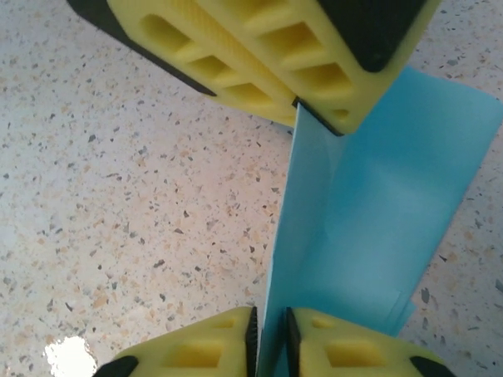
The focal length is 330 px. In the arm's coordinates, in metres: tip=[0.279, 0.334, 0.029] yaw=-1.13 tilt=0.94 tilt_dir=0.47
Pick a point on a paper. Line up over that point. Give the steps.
Paper: pixel (372, 199)
Spot straight below the gripper: (272, 323)
Offset right in the image ≈ 0.040 m
Offset up in the image ≈ 0.049 m
Image right, in the arm's axes = (cos(yaw), sin(yaw)) = (cos(-1.13), sin(-1.13)) = (0.427, -0.904)
Image up, in the arm's axes = (-sin(yaw), cos(yaw)) = (0.904, 0.427)
Move = offset right × image right + offset up × image up = 0.040 × (0.427, -0.904) + 0.049 × (0.904, 0.427) = (0.061, -0.015) m
New position = tip + move = (0.279, 0.334) + (0.061, -0.015) = (0.340, 0.319) m
Length of the move = √(0.061² + (-0.015)²) = 0.063 m
Lined up before moving (within 0.02 m)? 0.063 ≥ 0.02, so no
